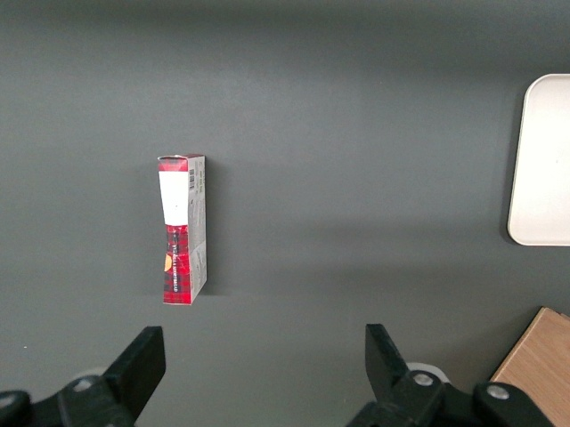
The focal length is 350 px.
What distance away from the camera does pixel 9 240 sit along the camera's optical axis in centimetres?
54.0

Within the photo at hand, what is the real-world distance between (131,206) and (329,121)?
33.1 cm

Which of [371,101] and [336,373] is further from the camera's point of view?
[336,373]

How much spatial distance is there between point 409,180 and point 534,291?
0.959 ft

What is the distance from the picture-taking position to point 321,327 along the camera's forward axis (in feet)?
1.902

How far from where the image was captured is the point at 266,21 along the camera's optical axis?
19.25 inches

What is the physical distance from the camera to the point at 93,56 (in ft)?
1.620

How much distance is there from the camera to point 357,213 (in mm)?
543

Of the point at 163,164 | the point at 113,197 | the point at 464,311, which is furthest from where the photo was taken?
the point at 464,311

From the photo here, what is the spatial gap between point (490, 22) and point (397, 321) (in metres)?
0.478

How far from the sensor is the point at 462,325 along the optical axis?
582mm

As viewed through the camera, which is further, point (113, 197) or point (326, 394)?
point (326, 394)

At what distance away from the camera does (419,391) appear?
0.300 feet

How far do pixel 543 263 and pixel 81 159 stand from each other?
2.476ft

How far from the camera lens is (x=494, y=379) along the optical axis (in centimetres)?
61.0

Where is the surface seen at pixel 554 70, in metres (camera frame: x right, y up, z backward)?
(0.394, 0.218, -0.508)

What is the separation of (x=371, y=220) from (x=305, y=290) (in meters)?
0.157

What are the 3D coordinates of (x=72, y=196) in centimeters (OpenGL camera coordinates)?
(-33.2, 3.4, -53.0)

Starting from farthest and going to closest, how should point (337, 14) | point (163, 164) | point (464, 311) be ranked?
1. point (464, 311)
2. point (337, 14)
3. point (163, 164)

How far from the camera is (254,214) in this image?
543mm

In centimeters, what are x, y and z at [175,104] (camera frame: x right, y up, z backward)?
(-16.6, 16.8, -50.8)

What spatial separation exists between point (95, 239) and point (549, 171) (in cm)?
72.0

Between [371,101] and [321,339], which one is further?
[321,339]
